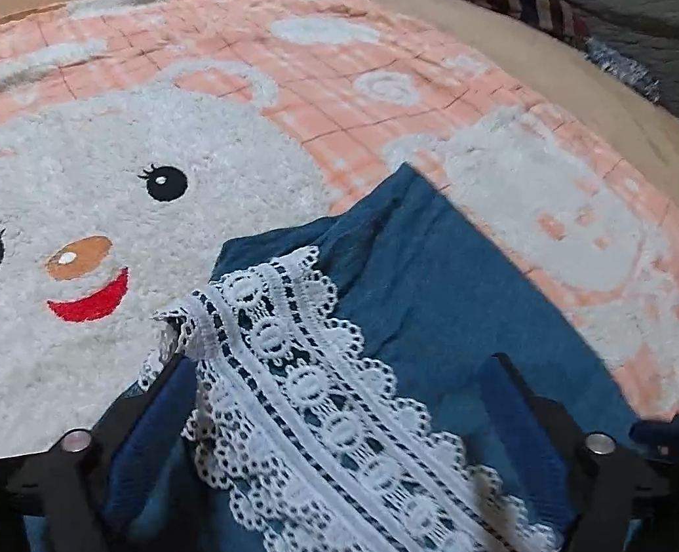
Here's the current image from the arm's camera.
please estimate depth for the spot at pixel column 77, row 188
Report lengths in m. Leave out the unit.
0.194

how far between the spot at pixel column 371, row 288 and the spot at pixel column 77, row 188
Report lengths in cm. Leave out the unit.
17.5

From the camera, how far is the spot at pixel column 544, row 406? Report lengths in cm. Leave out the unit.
8.5

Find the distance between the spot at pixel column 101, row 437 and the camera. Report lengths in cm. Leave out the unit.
6.9

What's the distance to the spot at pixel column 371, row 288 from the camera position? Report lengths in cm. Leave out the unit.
16.7

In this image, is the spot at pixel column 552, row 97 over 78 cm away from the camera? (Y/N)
N

